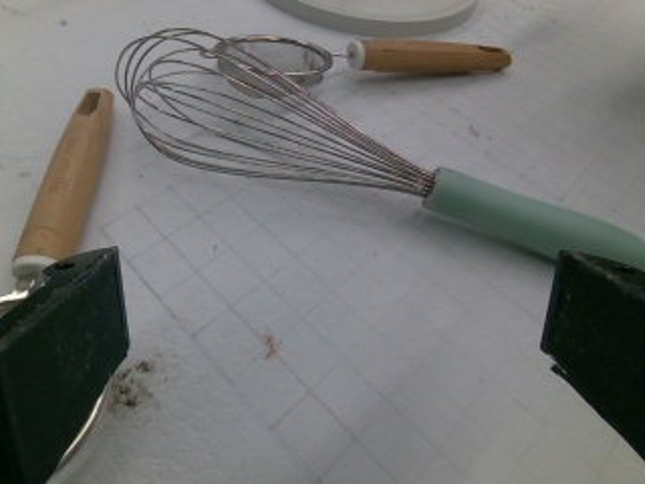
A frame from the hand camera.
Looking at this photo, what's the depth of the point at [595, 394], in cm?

Approximately 8.7 cm.

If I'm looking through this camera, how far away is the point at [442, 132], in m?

Approximately 0.274 m.

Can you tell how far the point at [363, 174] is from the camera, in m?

Approximately 0.238 m.

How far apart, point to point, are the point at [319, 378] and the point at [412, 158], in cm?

Approximately 14.1 cm.

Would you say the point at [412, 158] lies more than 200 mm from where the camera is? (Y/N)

Y.

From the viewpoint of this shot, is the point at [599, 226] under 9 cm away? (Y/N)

N.

